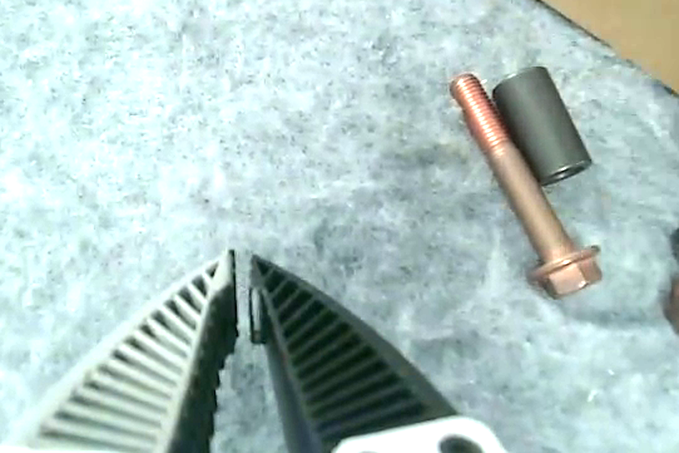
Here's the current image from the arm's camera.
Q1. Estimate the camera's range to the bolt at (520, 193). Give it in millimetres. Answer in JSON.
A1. {"estimate_mm": 171}

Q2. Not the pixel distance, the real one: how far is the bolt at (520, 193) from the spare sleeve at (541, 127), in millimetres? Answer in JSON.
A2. {"estimate_mm": 22}

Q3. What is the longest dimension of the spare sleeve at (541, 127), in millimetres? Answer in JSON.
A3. {"estimate_mm": 36}

